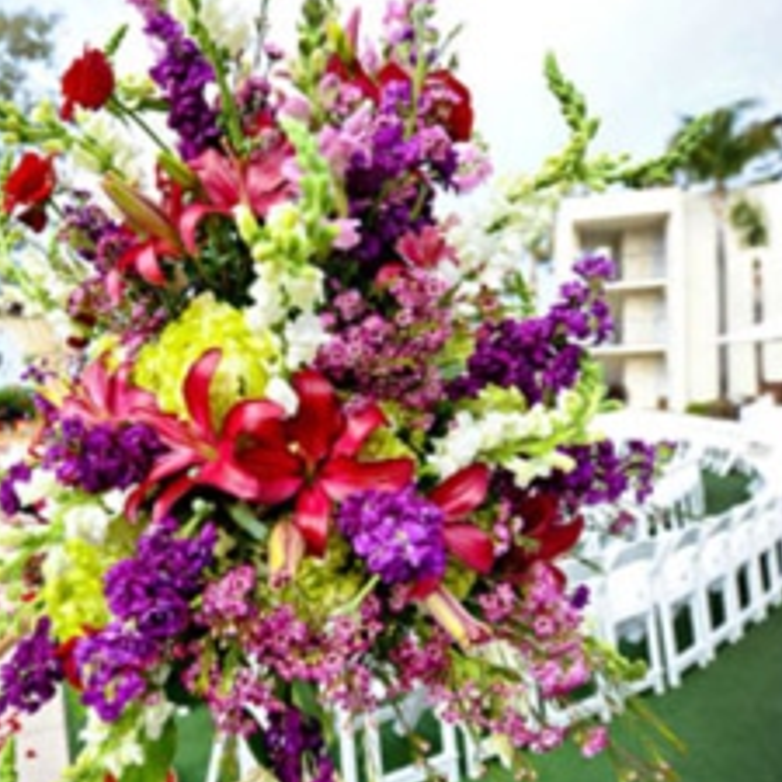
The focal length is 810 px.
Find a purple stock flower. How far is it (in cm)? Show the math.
Pixel: (144, 616)
Opposite edges: (92, 707), (206, 526)
Span in the image = √((206 − 92)² + (707 − 526)²) = 214 px
Physical span ≈ 17.5 cm
Depth = focal length × physical span / span in the image = 810 × 17.5 / 214 = 66.2 cm
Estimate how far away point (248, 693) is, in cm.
68.1
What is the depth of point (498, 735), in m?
0.73
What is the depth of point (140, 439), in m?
0.72
